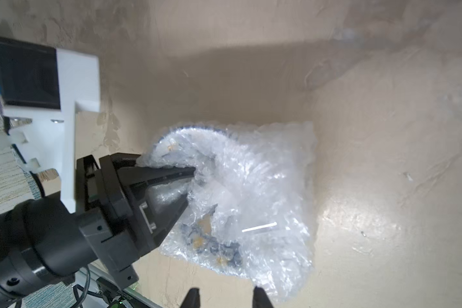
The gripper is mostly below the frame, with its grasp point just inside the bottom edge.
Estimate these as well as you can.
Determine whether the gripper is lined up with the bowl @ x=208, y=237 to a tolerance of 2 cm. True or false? False
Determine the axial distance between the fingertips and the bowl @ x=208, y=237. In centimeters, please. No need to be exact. 9
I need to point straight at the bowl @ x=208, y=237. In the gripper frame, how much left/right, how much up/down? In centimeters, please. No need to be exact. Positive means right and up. (-2, -4)
